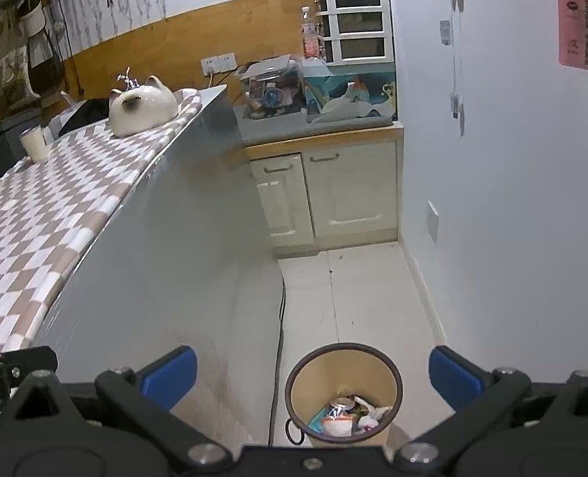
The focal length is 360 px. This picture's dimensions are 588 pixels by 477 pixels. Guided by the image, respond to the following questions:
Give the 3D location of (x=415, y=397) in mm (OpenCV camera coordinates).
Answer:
(343, 452, 919)

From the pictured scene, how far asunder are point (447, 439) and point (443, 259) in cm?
100.0

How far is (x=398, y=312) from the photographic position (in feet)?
3.939

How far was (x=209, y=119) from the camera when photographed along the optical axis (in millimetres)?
851

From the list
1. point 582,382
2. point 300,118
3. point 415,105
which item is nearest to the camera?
point 582,382

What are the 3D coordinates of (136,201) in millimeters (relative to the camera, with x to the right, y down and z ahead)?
(-222, -54, 476)

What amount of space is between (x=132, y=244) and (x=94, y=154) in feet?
1.336

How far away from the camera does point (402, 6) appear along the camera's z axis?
0.896m

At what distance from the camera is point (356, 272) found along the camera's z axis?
4.636 ft

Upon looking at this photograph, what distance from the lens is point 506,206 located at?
558mm

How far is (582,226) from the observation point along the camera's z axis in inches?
13.57

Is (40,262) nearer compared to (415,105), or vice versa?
(40,262)

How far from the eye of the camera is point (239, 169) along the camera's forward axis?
107.5cm

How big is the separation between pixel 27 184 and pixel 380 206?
48.68 inches

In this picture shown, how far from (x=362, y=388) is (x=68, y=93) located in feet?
6.694

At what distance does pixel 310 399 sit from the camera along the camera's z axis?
834 mm

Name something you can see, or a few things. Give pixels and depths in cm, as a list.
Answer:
- bin (343, 392): 89.0 cm

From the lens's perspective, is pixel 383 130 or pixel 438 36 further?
pixel 383 130
